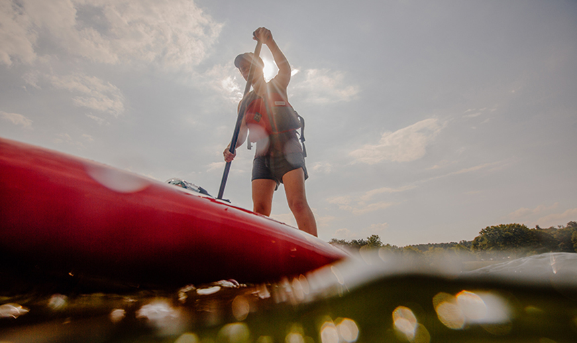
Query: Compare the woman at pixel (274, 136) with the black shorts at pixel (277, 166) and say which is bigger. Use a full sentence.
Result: Between the woman at pixel (274, 136) and the black shorts at pixel (277, 166), the one that would be longer end to end is the woman.
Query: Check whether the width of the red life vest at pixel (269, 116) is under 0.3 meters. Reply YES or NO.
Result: NO
